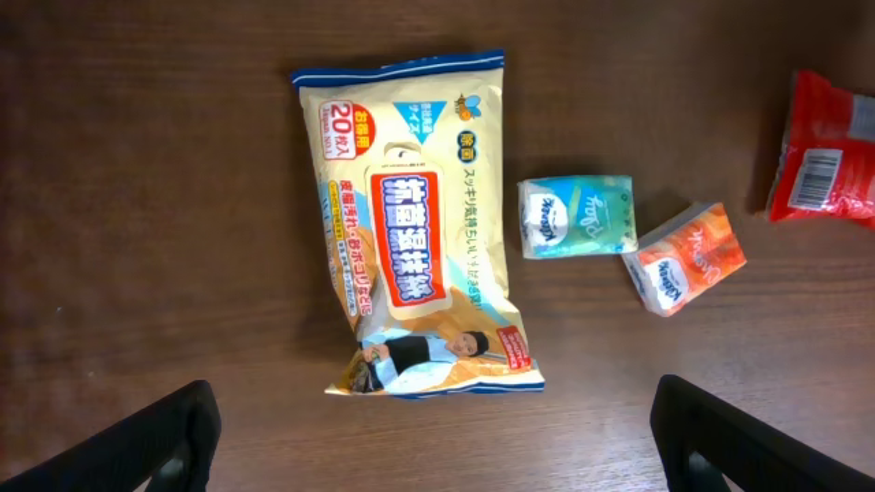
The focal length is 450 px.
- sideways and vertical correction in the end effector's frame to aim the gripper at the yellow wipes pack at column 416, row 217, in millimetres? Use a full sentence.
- To center the yellow wipes pack at column 416, row 217 on the tool axis, the gripper moves 13 mm left and 34 mm down.
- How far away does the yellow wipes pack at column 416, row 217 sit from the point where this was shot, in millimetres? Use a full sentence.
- As far as I can tell, the yellow wipes pack at column 416, row 217 is 279 mm from the camera.
